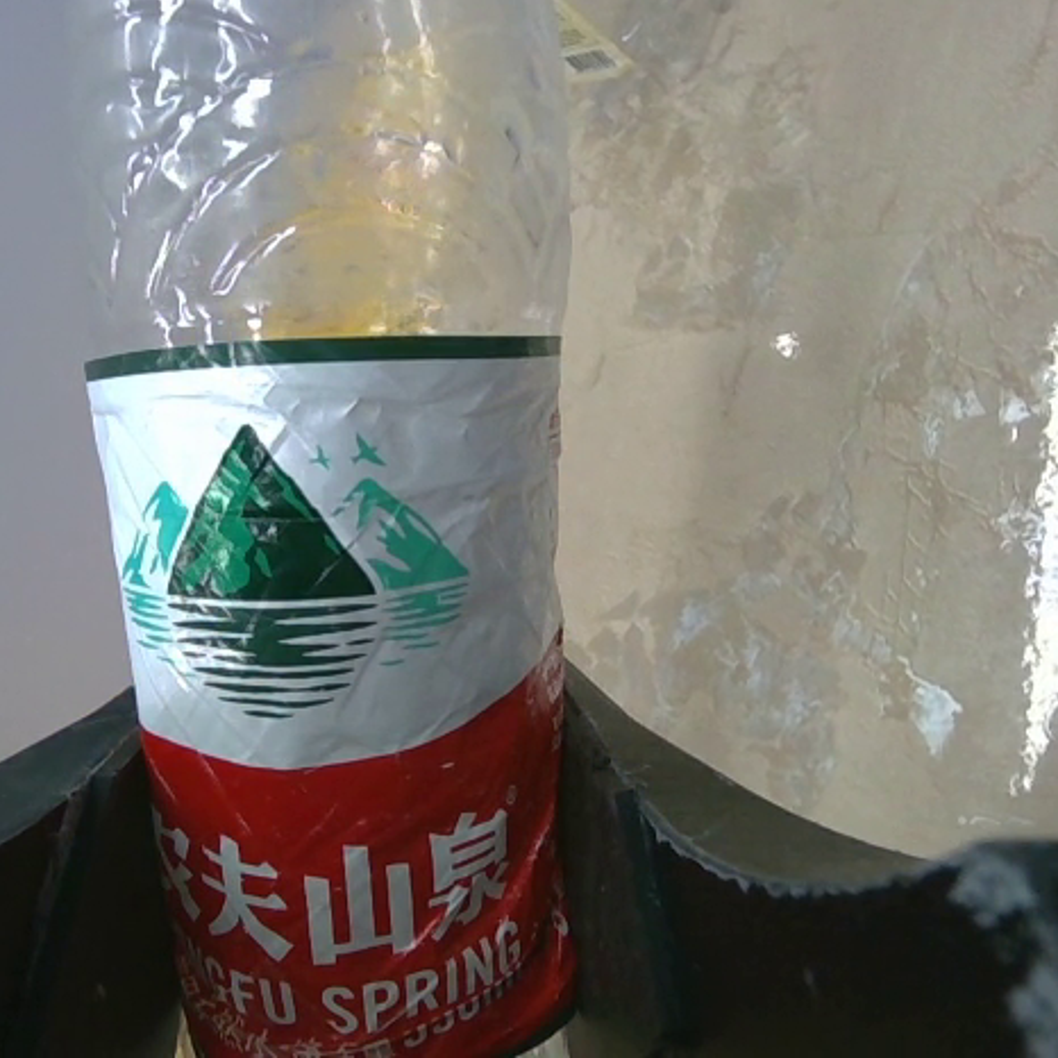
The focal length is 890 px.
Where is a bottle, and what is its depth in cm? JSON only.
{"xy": [325, 166], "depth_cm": 8.0}
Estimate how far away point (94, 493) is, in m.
0.686
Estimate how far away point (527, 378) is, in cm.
9.0
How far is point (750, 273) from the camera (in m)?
0.406
